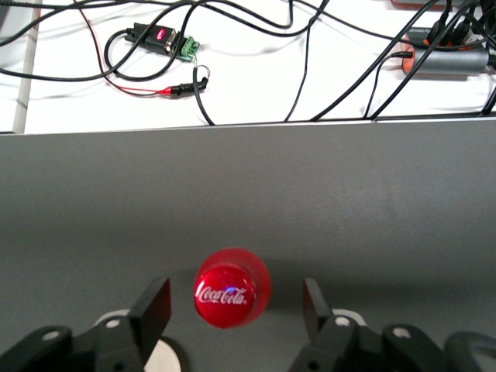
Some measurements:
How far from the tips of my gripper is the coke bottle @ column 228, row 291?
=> 0.7 cm
